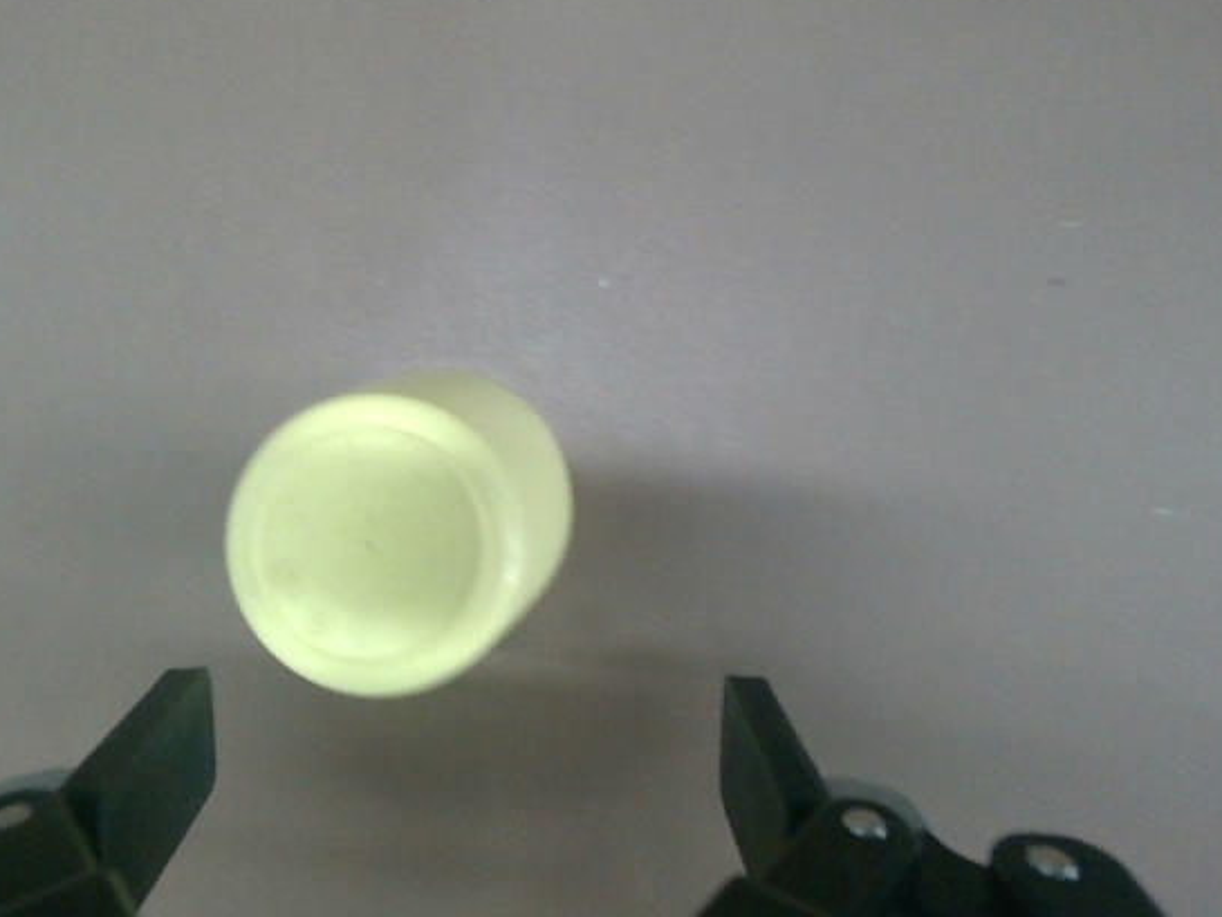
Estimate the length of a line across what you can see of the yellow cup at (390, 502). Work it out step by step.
Physical size ≈ 5.5 cm
Opposite edges: (354, 393), (449, 678)
Size in the image = √((449 − 354)² + (678 − 393)²) = 300 px
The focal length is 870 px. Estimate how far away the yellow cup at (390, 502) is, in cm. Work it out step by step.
Depth = focal length × physical size / size in the image = 870 × 5.5 / 300 = 15.9 cm
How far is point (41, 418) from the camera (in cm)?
24.7
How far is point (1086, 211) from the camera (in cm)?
24.3
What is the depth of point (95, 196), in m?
0.250
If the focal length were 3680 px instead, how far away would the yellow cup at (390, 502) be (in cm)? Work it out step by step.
Depth = focal length × physical size / size in the image = 3680 × 5.5 / 300 = 67.5 cm
